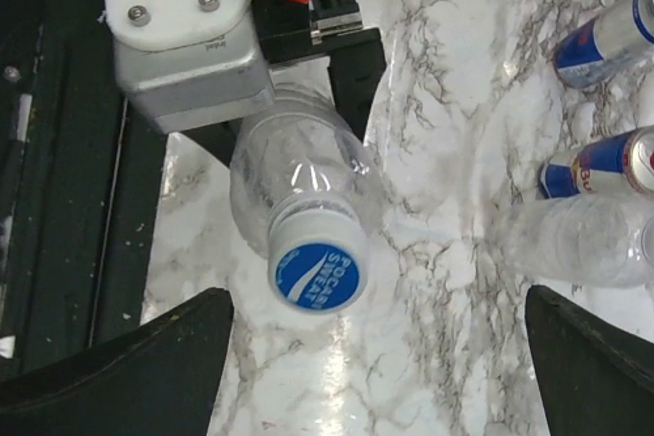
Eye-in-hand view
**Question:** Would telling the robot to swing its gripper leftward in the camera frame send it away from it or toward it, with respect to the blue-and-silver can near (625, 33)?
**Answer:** away from it

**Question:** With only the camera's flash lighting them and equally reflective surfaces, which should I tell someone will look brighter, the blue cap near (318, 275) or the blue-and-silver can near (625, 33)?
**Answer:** the blue cap

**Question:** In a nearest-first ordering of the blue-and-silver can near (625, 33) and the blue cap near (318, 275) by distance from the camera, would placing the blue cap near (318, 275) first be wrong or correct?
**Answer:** correct

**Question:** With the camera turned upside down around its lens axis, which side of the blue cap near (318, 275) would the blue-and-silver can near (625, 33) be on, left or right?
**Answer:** left

